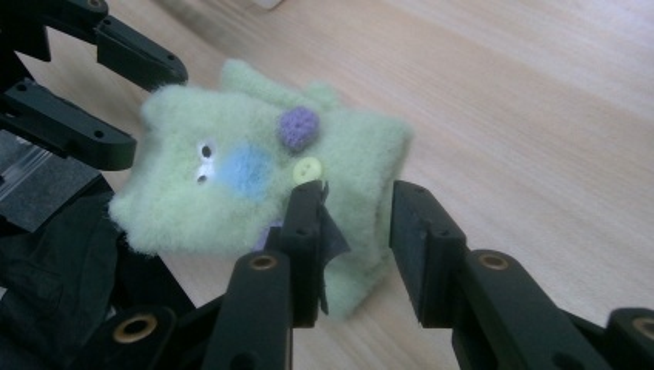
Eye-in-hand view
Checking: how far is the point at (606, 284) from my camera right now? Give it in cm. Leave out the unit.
11.9
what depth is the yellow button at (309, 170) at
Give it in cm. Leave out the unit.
9.9
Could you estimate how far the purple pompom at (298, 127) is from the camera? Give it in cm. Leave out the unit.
9.9
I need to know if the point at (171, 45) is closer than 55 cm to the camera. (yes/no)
yes
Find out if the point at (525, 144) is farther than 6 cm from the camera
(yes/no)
yes
